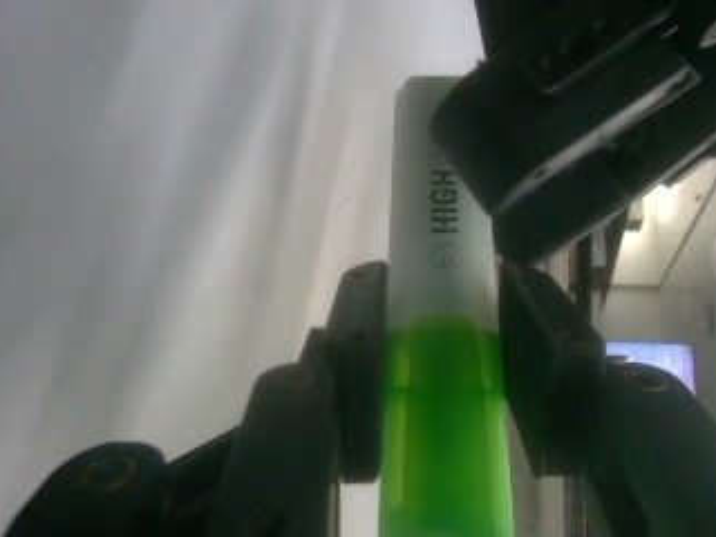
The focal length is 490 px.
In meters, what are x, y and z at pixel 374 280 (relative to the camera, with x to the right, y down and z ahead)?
(0.003, 0.002, 0.091)

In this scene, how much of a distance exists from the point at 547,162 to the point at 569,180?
0.219 ft

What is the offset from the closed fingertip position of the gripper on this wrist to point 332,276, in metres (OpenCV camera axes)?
(-0.028, -0.003, 0.084)

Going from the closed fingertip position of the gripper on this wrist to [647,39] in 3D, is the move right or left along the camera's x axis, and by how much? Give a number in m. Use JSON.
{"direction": "right", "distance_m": 0.028}

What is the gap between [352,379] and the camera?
71mm

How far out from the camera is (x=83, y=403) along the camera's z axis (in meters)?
0.10

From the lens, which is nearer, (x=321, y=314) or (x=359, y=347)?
(x=359, y=347)

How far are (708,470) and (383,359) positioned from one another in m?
0.04

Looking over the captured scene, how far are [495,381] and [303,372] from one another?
3.2 cm

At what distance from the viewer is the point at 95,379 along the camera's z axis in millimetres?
101

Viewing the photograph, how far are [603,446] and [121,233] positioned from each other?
3.88 inches

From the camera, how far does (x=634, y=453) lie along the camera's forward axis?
0.180 ft

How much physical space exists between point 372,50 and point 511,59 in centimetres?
16.3

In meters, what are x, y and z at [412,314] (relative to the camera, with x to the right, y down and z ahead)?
(0.009, 0.008, 0.082)

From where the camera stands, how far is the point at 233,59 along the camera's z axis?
13.9 centimetres

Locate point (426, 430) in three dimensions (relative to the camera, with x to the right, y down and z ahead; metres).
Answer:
(0.010, 0.024, 0.073)

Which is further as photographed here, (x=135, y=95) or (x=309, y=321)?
(x=309, y=321)

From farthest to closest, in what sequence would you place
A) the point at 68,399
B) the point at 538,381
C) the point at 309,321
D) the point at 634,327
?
the point at 634,327, the point at 309,321, the point at 68,399, the point at 538,381

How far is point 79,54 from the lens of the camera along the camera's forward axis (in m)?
0.10

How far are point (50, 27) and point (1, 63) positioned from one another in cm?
1.3

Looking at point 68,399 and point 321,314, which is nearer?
point 68,399

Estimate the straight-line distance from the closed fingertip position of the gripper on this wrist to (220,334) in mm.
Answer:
61

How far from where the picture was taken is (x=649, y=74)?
0.245 ft

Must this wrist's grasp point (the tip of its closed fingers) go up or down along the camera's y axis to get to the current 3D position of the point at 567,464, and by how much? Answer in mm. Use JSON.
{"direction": "down", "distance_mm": 24}

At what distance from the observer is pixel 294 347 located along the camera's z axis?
17.0cm

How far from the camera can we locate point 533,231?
0.14 meters

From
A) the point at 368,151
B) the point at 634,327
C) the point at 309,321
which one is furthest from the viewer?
the point at 634,327
